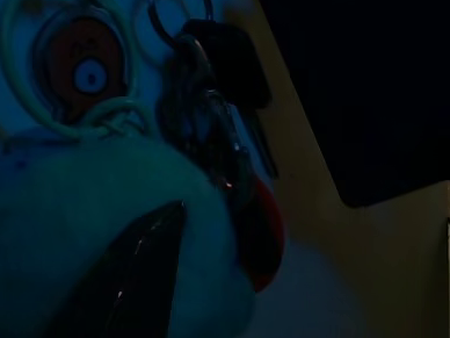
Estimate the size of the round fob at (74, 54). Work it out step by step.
True size ≈ 2.3 cm
Edges: (54, 16), (99, 101)
Size in the image = √((99 - 54)² + (101 - 16)²) = 96 px
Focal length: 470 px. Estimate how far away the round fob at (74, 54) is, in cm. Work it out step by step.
Distance from the camera = focal length × true size / size in the image = 470 × 2.3 / 96 = 11.3 cm
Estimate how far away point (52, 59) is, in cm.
10.9
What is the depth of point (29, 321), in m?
0.09
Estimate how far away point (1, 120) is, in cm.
10.1
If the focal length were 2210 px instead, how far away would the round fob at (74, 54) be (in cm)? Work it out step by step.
Distance from the camera = focal length × true size / size in the image = 2210 × 2.3 / 96 = 52.9 cm
